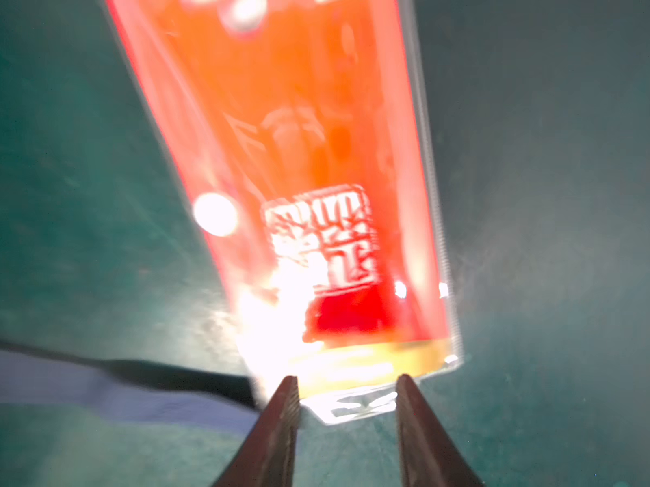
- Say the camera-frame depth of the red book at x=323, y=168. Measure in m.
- 0.088 metres from the camera.
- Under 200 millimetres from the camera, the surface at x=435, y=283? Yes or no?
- Yes.
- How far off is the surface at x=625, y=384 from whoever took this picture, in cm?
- 12.2 centimetres.
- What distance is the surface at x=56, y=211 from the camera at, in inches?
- 4.2 inches from the camera.
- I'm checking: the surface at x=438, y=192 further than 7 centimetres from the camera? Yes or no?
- Yes.
